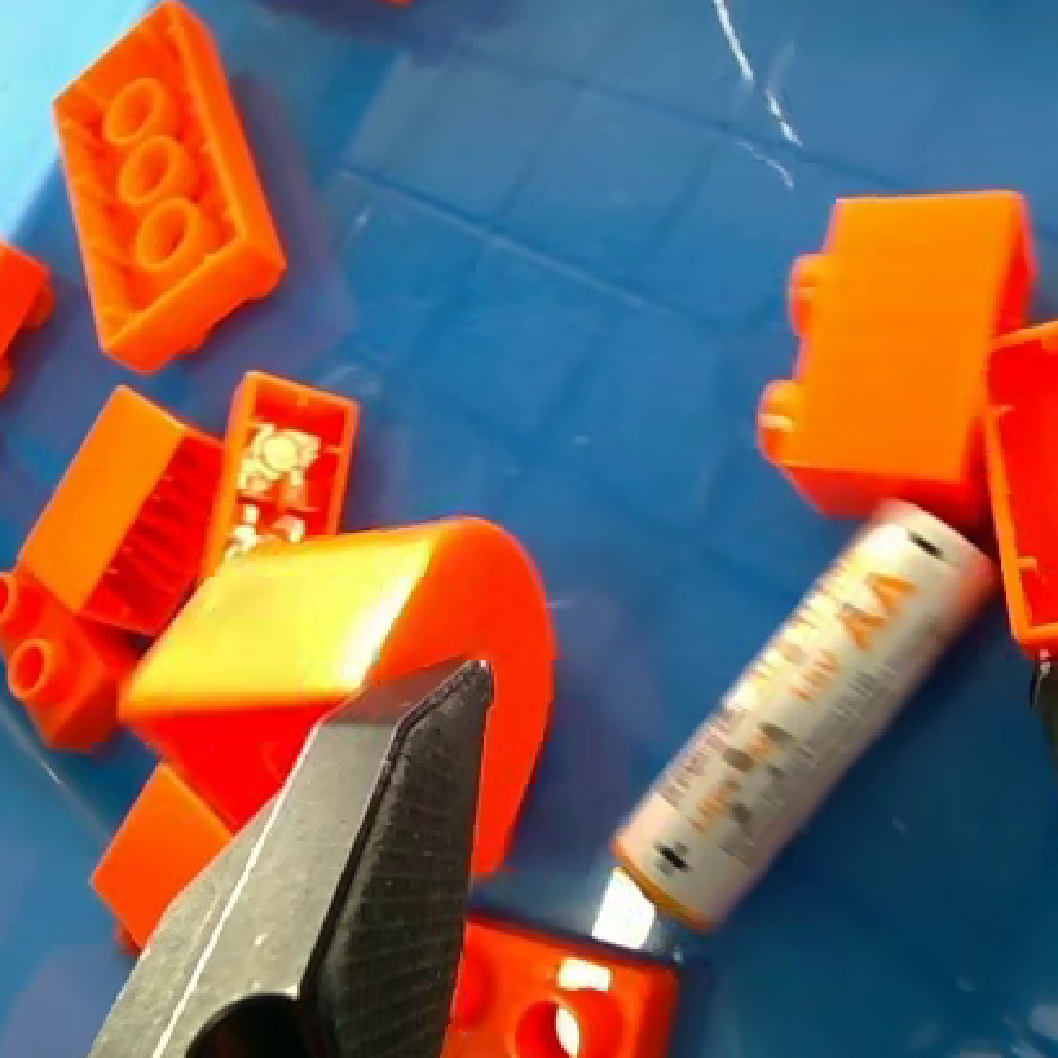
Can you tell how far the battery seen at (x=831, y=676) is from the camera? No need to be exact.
The battery seen at (x=831, y=676) is at a depth of 0.11 m.

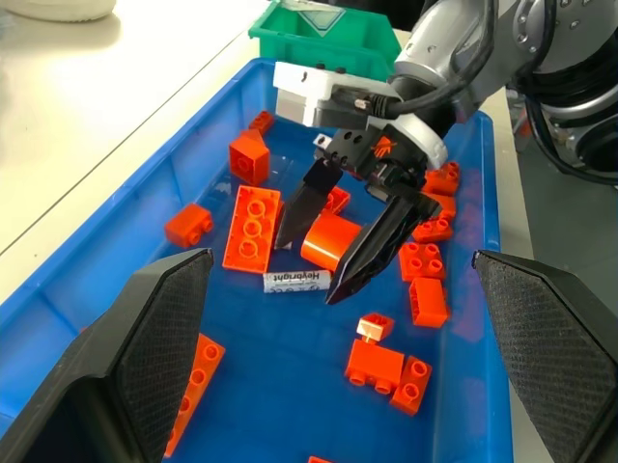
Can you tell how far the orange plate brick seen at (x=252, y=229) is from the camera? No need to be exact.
The orange plate brick seen at (x=252, y=229) is at a depth of 0.26 m.

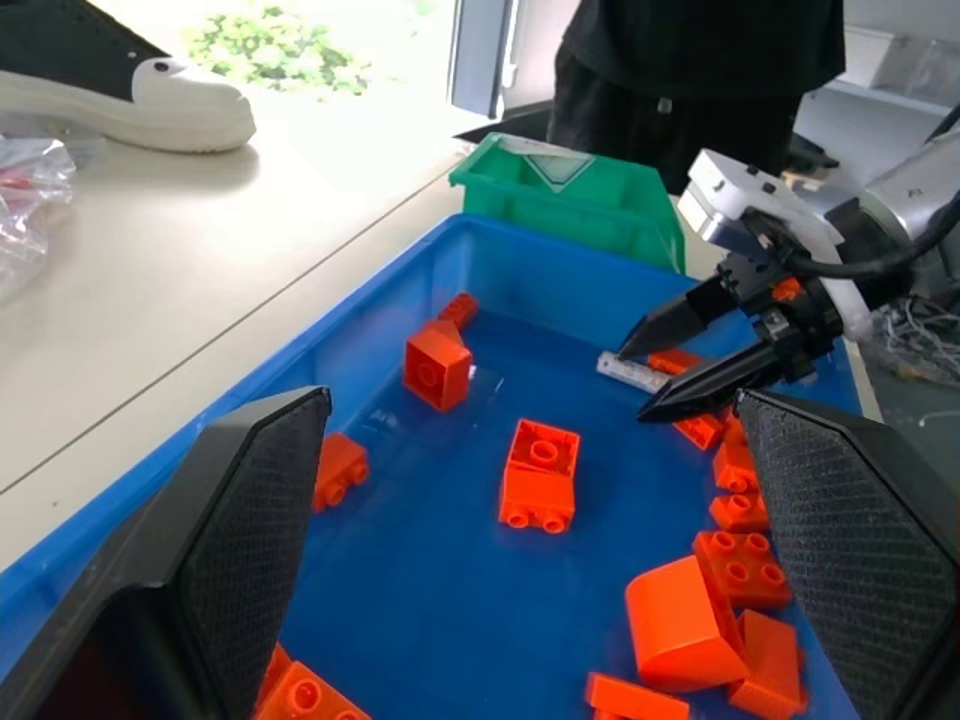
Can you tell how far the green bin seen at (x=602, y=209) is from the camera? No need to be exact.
The green bin seen at (x=602, y=209) is at a depth of 0.37 m.

